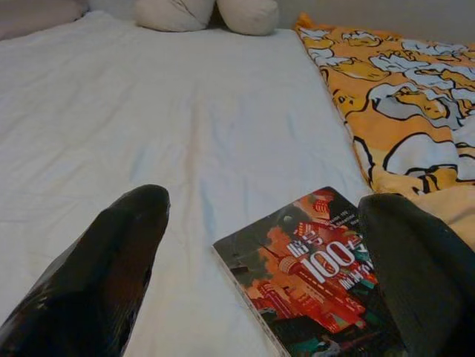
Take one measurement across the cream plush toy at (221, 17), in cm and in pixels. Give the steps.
Real size: about 44.8 cm
Endpoints: (136, 17), (277, 17)
Size in pixels = 277 - 136 = 141 px
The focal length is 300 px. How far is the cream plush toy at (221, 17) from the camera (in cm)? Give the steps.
Distance = focal length * real size / size in pixels = 300 * 44.8 / 141 = 95.3 cm
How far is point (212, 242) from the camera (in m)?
0.271
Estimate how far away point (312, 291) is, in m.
0.235
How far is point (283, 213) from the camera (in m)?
0.297
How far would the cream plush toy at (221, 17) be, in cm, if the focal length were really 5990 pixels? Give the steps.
Distance = focal length * real size / size in pixels = 5990 * 44.8 / 141 = 1903.2 cm
